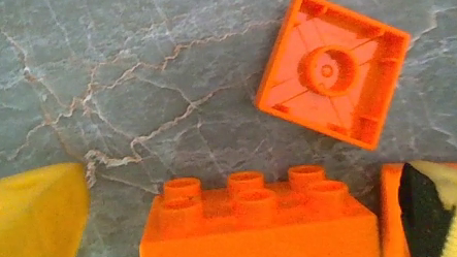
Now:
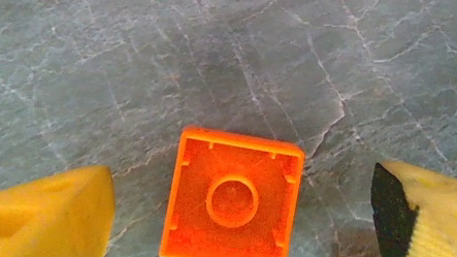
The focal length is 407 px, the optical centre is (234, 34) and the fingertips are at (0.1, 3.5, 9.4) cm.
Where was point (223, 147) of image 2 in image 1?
[334, 15]
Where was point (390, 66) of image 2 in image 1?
out of view
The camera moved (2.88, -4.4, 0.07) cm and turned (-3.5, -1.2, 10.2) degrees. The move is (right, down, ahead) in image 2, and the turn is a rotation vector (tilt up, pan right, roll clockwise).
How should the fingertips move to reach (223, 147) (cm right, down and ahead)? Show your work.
In image 1: (334, 15)
Lens distortion: small
With the camera's turn undone = (334, 15) rotated by (3.5, 1.2, -10.2) degrees = (336, -28)
Disparity in y = -28 - 147 = -175 px
Pixels from centre = -28 - 34 = -62 px
Depth = (focal length * move down - pixels from centre * move ahead) / disparity = (407 * (-4.4) - (-62) * 0.07) / (-175) = (-1790.8 - (-4.34)) / (-175) = -1786.46 / (-175) = 10.2 cm
Right of the camera = (x - centre x) * depth / focal length = (223 - 234) * 10.2 / 407 = -0.3 cm
Down from the camera = (y - centre y) * depth / focal length = (147 - 34) * 10.2 / 407 = 2.8 cm
Offset = (right, down, depth) - fingertips = (-0.3, 2.8, 10.2) - (0.1, 3.5, 9.4) = (-0.4, -0.7, 0.8) cm
Between the fingers? maybe
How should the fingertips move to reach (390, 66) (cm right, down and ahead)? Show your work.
In image 1: out of view, so can't triangulate
Depth by eye: about 12.0 cm
Right of the camera = (x - centre x) * depth / focal length = (390 - 234) * 12.0 / 407 = 4.6 cm
Down from the camera = (y - centre y) * depth / focal length = (66 - 34) * 12.0 / 407 = 0.9 cm
Offset = (right, down, depth) - fingertips = (4.6, 0.9, 12.0) - (0.1, 3.5, 9.4) = (4.5, -2.6, 2.6) cm
Between the fingers? no
